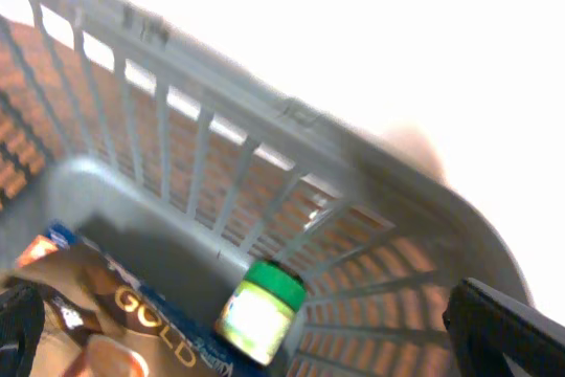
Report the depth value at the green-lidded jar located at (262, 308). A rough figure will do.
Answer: roughly 33 cm
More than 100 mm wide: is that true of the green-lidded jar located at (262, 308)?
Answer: no
